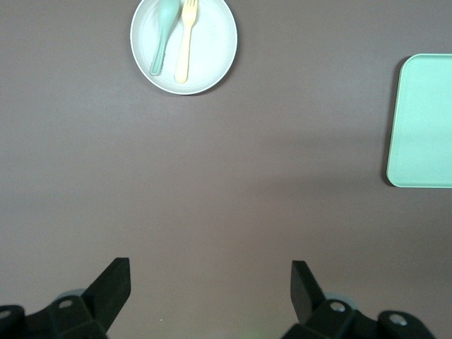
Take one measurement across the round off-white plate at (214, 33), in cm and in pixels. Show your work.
Physical size: about 19.9 cm
Edges: (131, 47), (236, 47)
Size in pixels = 236 - 131 = 105 px
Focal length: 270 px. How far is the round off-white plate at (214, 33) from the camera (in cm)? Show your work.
Depth = focal length * physical size / size in pixels = 270 * 19.9 / 105 = 51.2 cm
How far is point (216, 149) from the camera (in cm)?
56.8
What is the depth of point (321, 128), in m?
0.56
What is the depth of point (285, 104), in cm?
55.1
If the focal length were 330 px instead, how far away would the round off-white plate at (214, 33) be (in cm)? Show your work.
Depth = focal length * physical size / size in pixels = 330 * 19.9 / 105 = 62.5 cm
